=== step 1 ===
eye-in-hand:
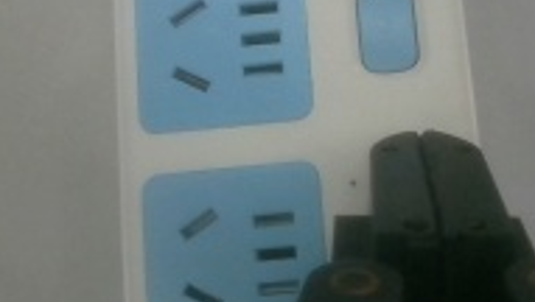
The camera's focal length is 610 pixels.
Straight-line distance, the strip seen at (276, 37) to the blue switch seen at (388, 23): 2 cm.
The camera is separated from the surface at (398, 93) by 12 cm.
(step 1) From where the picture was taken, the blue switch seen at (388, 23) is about 12 cm away.
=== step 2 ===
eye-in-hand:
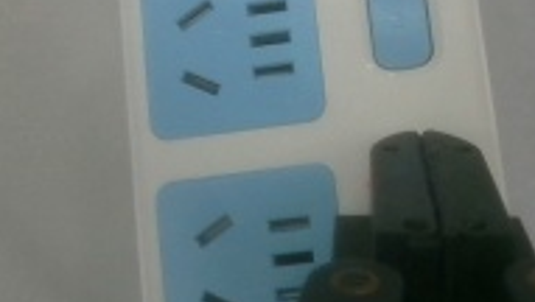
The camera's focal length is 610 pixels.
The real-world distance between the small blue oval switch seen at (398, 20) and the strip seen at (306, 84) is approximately 2 cm.
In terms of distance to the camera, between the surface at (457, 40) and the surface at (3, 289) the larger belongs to the surface at (3, 289).
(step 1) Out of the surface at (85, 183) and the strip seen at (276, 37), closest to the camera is the strip seen at (276, 37).
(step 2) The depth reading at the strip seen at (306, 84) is 12 cm.
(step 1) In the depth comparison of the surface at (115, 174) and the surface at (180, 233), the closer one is the surface at (180, 233).
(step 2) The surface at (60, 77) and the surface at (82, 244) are 4 cm apart.
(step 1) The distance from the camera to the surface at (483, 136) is 14 cm.
